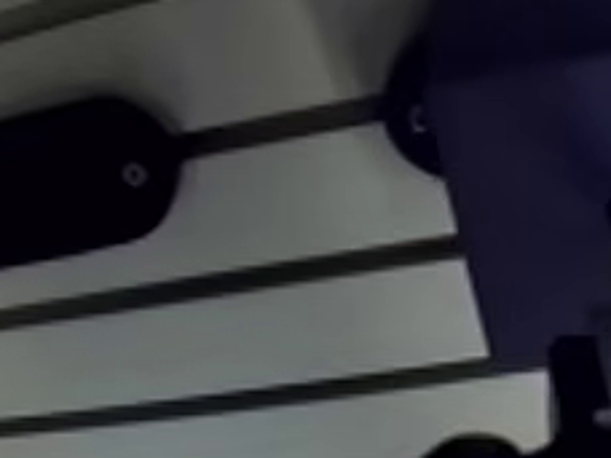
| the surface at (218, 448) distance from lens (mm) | 374 |
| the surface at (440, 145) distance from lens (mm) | 210 |
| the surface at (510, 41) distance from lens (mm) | 211 |
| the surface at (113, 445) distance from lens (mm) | 382 |
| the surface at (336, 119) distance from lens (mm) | 295 |
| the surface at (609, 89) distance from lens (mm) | 197 |
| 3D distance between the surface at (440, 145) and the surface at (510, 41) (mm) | 27 |
